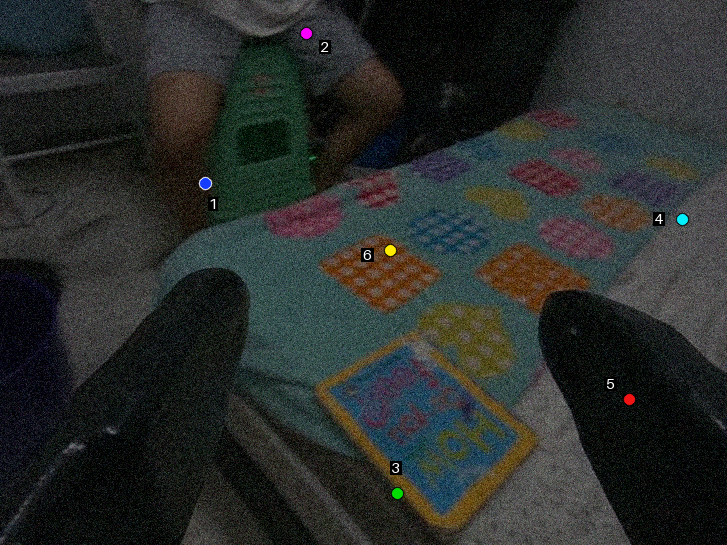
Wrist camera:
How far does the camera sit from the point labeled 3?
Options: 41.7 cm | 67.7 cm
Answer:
41.7 cm
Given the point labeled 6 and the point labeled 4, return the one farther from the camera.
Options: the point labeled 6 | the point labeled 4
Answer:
the point labeled 4
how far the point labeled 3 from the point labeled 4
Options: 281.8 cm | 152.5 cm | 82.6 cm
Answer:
82.6 cm
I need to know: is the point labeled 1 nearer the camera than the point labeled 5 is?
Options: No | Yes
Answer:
No
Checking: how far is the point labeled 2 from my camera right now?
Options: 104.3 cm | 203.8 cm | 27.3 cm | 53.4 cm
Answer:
104.3 cm
